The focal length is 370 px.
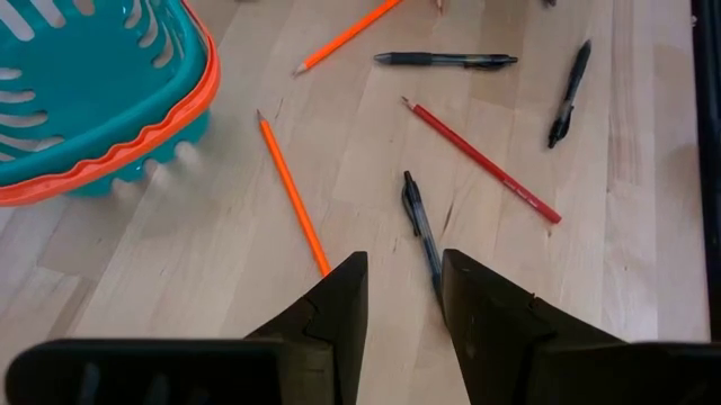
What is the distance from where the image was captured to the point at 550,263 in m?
0.299

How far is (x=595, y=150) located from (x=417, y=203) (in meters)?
0.185

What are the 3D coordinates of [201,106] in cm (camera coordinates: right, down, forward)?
(-10.2, -6.3, 22.8)

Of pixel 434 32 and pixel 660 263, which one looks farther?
pixel 434 32

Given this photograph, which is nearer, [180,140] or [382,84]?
[180,140]

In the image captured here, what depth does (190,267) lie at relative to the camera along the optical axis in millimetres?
272

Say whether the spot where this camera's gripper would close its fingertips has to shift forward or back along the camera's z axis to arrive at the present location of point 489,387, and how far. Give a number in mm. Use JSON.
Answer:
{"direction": "back", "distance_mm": 35}

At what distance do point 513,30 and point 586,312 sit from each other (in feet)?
0.923

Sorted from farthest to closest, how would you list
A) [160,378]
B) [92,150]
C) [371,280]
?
1. [371,280]
2. [92,150]
3. [160,378]

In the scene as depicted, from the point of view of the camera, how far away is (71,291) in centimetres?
25.8

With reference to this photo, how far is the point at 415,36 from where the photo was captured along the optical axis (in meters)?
0.360

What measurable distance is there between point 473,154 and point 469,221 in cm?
6.1

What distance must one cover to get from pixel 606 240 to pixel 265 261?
0.286m

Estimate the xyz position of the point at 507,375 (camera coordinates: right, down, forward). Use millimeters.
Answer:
(26, 31, 66)

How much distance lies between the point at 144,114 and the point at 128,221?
0.353 feet

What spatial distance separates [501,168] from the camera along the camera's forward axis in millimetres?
322

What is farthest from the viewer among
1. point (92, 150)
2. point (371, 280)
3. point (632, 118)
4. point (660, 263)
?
point (632, 118)

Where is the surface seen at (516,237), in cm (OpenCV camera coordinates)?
(12.7, 2.6, 30.3)

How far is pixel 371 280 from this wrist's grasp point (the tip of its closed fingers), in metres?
0.176

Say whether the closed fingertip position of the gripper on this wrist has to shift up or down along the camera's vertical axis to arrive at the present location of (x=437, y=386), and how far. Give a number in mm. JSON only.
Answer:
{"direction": "down", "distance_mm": 111}

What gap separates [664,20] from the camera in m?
0.405

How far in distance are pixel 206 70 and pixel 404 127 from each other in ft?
0.552

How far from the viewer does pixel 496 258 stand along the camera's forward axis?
0.296 meters

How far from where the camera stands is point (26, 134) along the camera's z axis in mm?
283

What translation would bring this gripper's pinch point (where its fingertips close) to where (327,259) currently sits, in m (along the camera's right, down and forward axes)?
(-0.038, 0.022, 0.173)

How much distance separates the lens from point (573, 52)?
374mm

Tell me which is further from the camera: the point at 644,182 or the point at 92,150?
the point at 644,182
